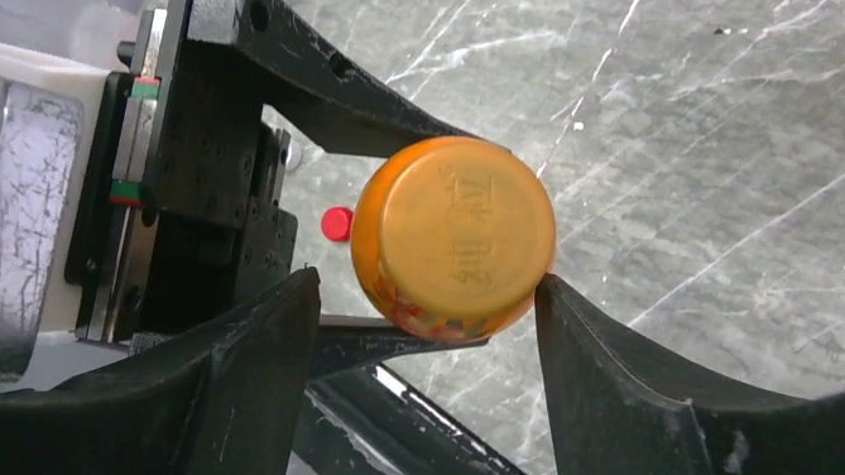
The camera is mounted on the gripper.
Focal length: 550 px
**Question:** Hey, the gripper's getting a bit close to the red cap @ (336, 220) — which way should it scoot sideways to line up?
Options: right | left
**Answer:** left

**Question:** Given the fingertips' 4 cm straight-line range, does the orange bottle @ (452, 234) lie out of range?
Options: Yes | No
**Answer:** No

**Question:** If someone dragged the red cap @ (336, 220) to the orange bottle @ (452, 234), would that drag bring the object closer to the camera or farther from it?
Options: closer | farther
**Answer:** closer

